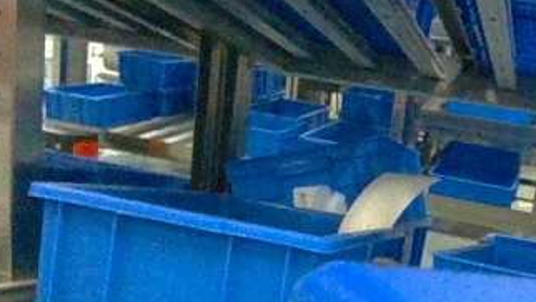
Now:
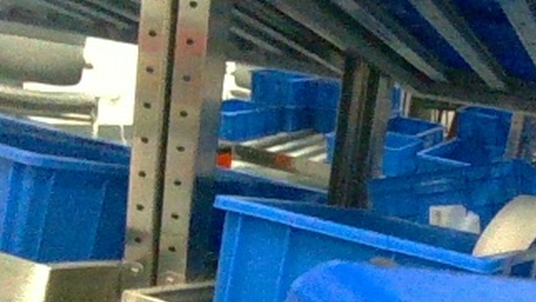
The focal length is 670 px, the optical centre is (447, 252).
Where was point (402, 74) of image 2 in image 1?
[263, 51]
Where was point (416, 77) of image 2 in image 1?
[281, 55]
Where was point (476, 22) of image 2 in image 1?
out of view
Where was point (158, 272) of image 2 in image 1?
out of view
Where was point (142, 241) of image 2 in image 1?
out of view
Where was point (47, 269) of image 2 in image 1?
out of view
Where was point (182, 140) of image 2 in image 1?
out of view
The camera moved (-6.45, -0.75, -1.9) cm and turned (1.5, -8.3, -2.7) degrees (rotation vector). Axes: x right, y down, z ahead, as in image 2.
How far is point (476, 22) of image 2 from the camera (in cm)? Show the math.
Same point in image 1: out of view, so can't triangulate
Estimated depth ~ 118.9 cm
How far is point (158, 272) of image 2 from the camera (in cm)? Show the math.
Same point in image 1: out of view, so can't triangulate
Estimated depth ~ 100.0 cm
